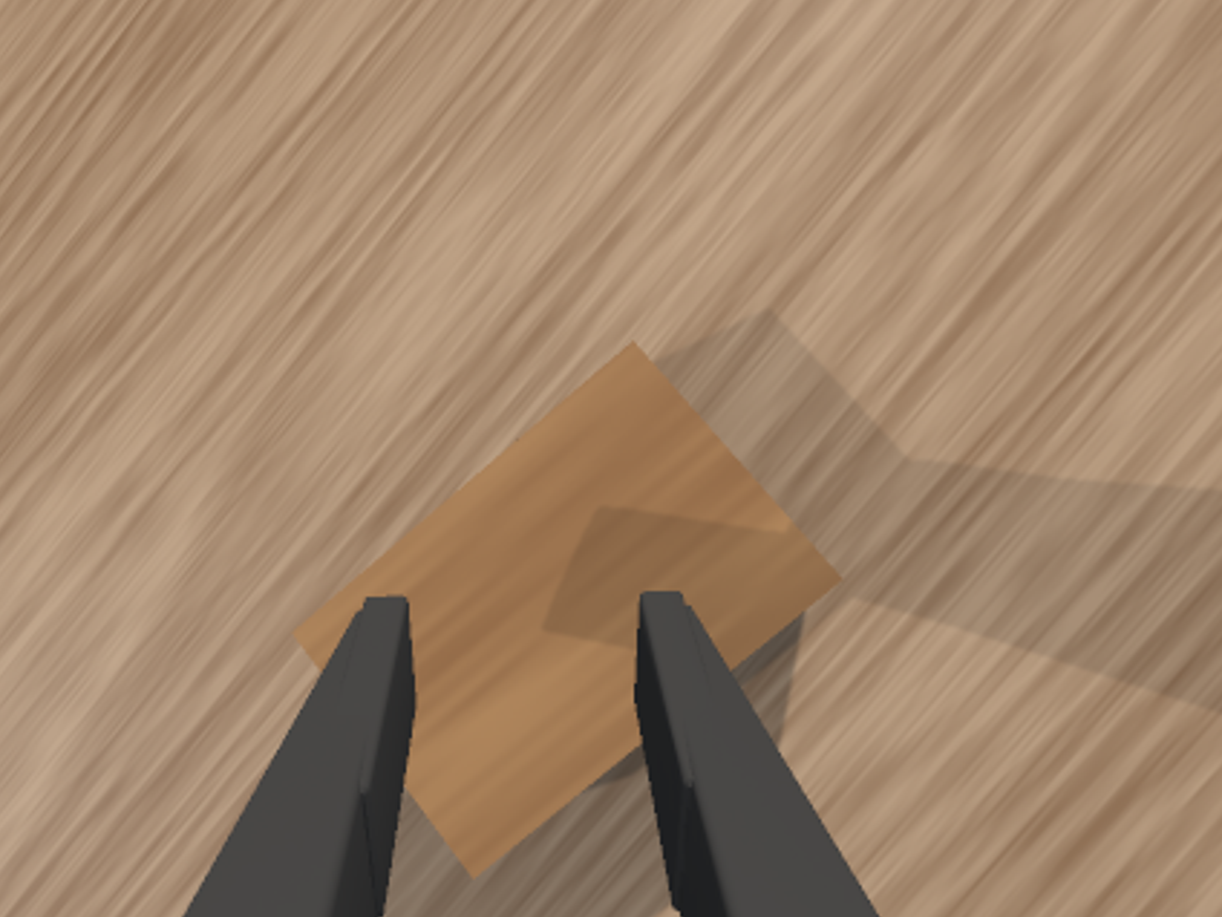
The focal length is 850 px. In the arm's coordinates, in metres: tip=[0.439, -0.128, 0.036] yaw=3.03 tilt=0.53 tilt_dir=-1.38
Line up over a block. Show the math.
Block: at (566, 598)
Spot straight below the gripper: (548, 627)
Error right in the image ~ 0.003 m
Error up in the image ~ 0.005 m
Image right, in the arm's axes = (cos(yaw), sin(yaw)) = (cos(3.03), sin(3.03)) = (-0.994, 0.111)
Image up, in the arm's axes = (-sin(yaw), cos(yaw)) = (-0.111, -0.994)
Move = error right * image right + error up * image up = 0.003 * (-0.994, 0.111) + 0.005 * (-0.111, -0.994) = (-0.004, -0.005) m
Goal = tip + move = (0.439, -0.128) + (-0.004, -0.005) = (0.435, -0.133) m
Distance to move = sqrt((-0.004)**2 + (-0.005)**2) = 0.006 m
Already lined up (within 0.02 m)? 0.006 < 0.02, so yes
